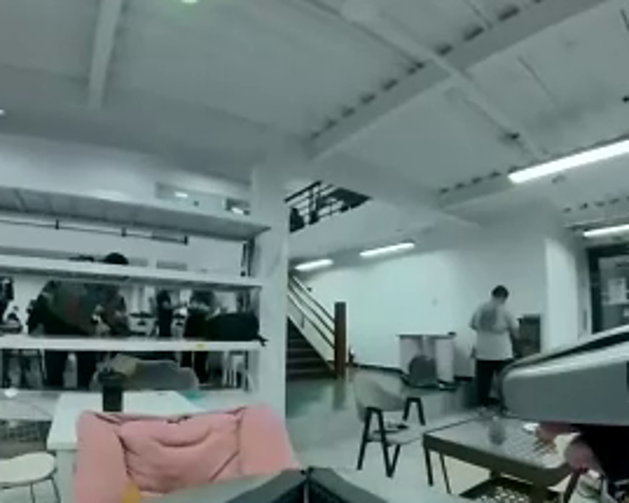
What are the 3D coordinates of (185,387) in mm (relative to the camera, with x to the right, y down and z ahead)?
(-995, 1035, 2492)

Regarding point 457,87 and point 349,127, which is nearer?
point 457,87

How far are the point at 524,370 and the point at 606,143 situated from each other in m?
3.195

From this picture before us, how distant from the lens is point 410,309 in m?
5.684

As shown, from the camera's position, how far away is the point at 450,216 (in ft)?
15.406

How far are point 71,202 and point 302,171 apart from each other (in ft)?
6.867

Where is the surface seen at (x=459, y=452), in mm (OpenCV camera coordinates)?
(612, 826, 1268)

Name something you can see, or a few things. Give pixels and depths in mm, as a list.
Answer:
- armchair (174, 450): 907 mm

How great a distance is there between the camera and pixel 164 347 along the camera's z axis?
1.933 m

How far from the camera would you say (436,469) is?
244.1 cm

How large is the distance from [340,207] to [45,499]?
5252mm

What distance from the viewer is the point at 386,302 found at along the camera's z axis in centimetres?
599.4

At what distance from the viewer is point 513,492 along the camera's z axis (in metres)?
1.344

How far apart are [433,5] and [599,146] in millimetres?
1716

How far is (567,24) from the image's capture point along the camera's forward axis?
1.568m

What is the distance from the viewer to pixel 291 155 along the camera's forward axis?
10.956 feet

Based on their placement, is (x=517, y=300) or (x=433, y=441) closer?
(x=433, y=441)

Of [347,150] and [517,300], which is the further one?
[517,300]
